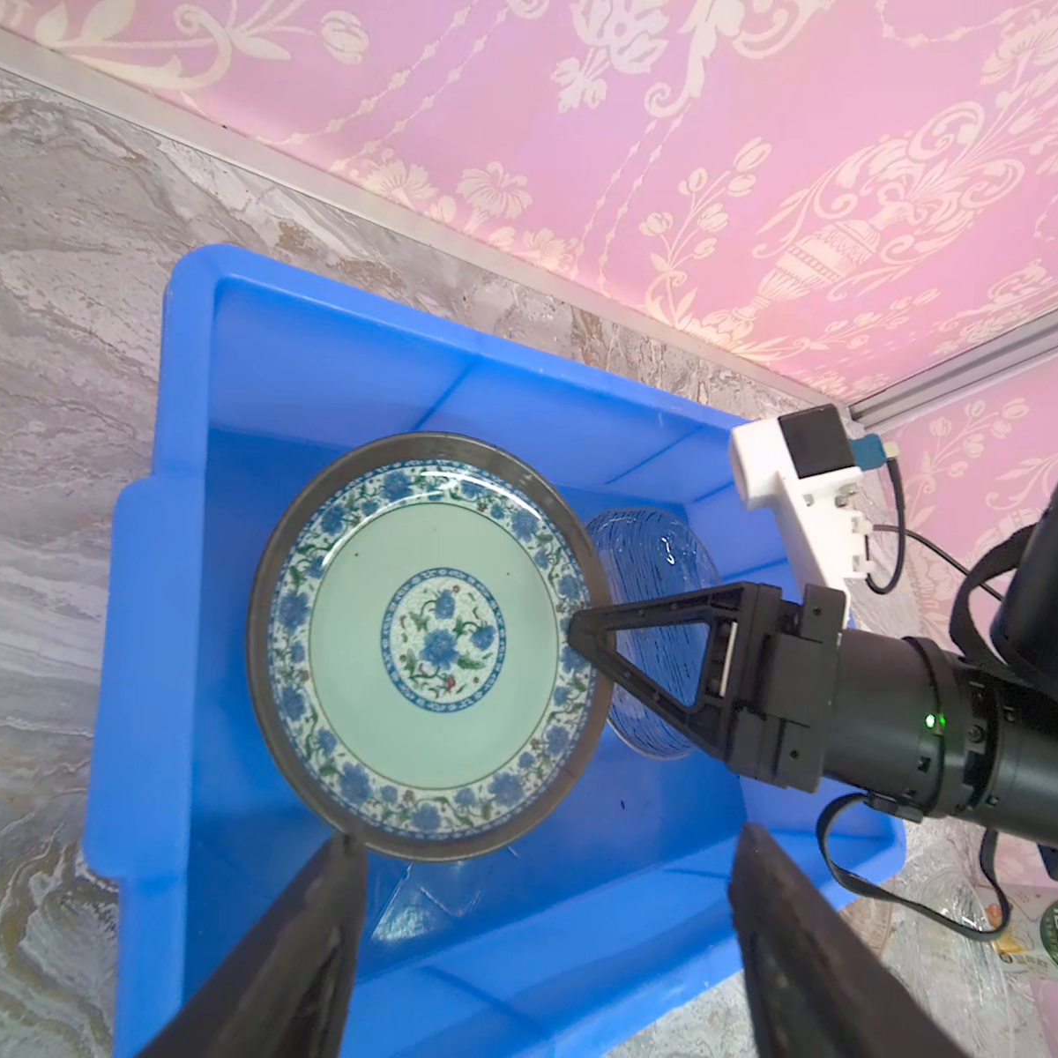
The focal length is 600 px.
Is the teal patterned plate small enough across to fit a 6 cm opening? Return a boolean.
false
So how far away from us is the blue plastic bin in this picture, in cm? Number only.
24.2
